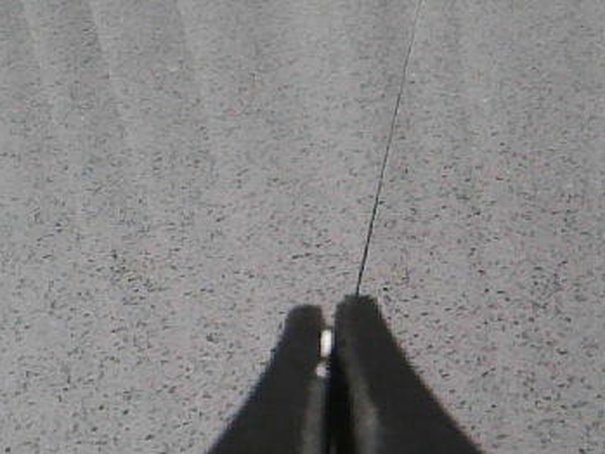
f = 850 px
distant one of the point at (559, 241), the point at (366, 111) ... the point at (366, 111)
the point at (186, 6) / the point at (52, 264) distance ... 29.8 centimetres
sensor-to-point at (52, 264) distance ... 40.9 centimetres
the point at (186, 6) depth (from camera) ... 64.0 centimetres
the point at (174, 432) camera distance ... 32.5 centimetres
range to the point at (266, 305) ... 37.1 centimetres
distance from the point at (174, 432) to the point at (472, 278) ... 13.9 centimetres
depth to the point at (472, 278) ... 37.2 centimetres
